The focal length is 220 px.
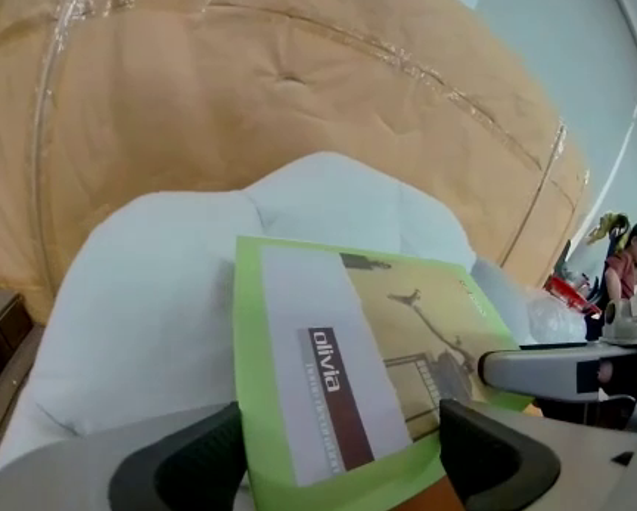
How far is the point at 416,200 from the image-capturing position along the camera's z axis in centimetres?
37.1

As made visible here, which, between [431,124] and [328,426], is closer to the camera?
[328,426]

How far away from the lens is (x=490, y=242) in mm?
526

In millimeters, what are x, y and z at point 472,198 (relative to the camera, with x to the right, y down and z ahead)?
(366, -151, 467)

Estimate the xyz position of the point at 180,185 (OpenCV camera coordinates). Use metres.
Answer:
(-0.238, -0.126, 0.361)

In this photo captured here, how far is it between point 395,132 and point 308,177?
0.762 feet

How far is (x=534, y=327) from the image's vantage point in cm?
41.8

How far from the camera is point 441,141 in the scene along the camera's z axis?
0.405 m

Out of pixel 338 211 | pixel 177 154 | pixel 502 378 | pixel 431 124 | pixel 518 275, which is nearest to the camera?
pixel 502 378

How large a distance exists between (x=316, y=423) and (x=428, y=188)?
0.488m

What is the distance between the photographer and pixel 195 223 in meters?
0.187

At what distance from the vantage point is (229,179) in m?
0.378

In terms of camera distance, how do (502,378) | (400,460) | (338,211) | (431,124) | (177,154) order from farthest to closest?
(431,124), (177,154), (338,211), (502,378), (400,460)

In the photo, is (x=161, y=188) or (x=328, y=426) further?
(x=161, y=188)

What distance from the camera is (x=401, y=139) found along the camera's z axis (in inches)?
15.65

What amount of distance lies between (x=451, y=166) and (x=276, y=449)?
550 millimetres

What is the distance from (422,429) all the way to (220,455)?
10.1 cm

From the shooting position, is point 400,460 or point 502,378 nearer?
point 400,460

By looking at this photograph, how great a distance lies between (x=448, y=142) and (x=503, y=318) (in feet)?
1.274

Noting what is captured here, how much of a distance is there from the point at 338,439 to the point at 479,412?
6.5 cm

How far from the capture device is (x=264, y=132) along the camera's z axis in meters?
0.360

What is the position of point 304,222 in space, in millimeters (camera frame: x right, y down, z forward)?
(-17, -39, 266)

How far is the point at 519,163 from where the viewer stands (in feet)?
1.432
